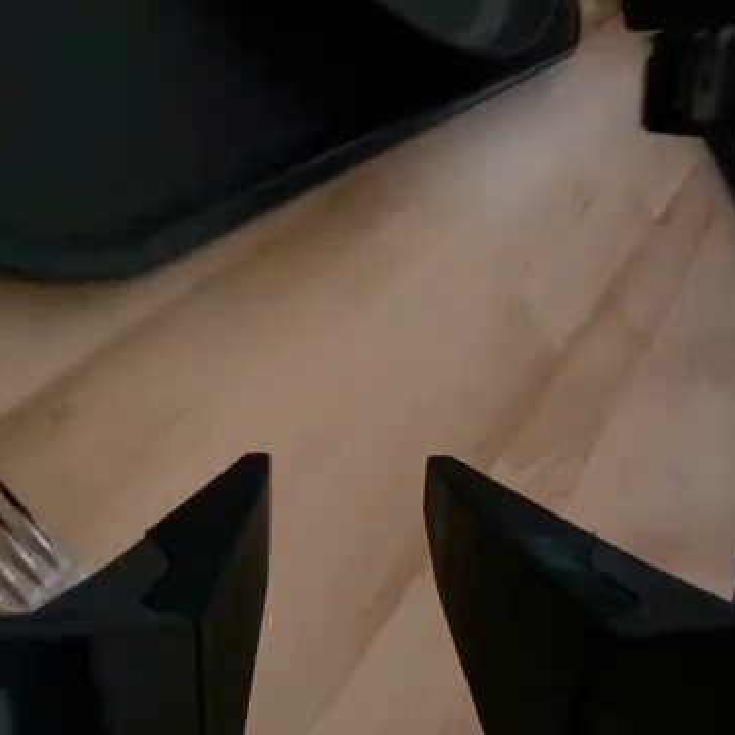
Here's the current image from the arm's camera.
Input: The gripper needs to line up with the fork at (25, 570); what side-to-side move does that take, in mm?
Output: It comes to 88 mm to the left.
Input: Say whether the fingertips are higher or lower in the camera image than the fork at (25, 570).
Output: The fingertips are higher in the camera image.
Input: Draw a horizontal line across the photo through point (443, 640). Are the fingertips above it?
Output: Yes.
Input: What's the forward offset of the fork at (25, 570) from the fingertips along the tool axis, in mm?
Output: Still 62 mm.
